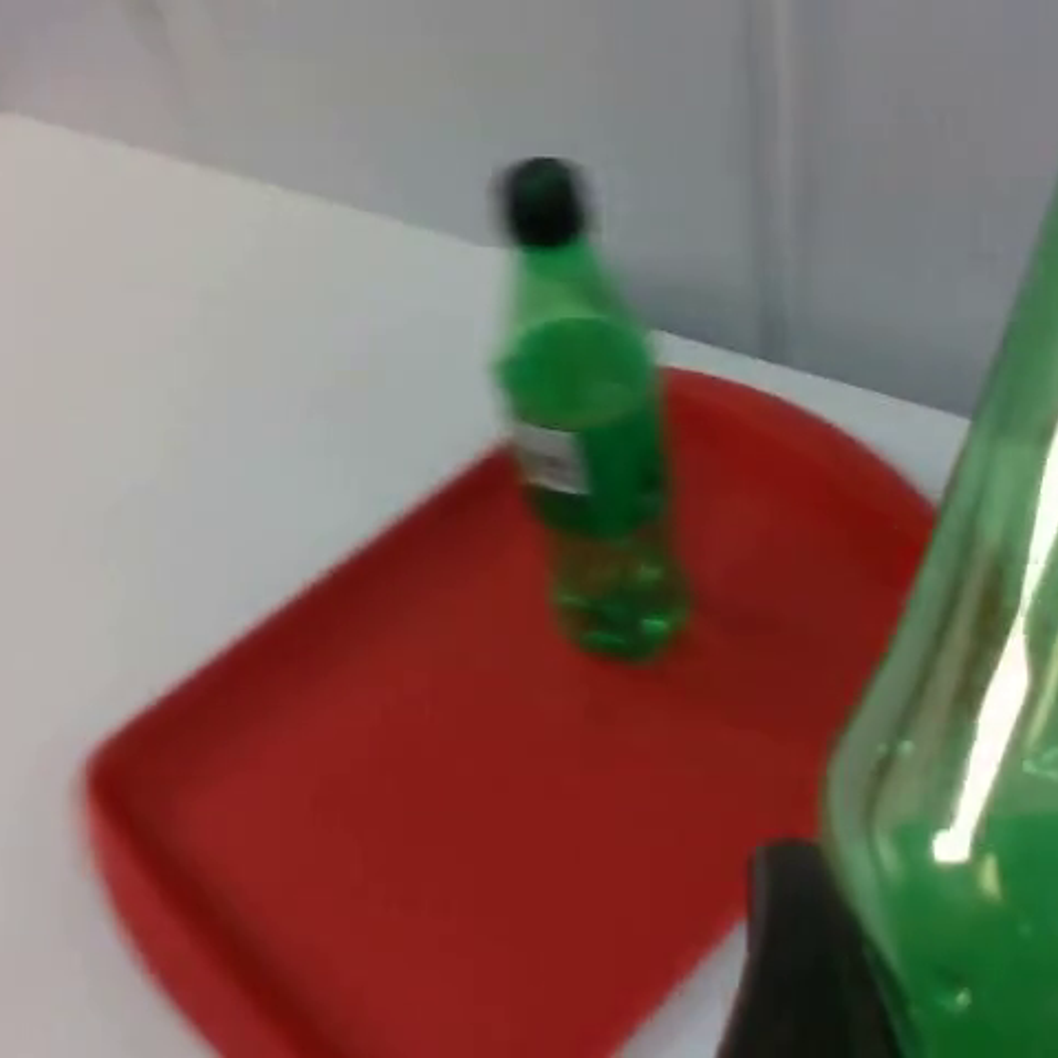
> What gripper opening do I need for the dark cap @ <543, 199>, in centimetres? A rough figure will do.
3 cm
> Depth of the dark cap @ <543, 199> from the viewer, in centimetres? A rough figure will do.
44 cm
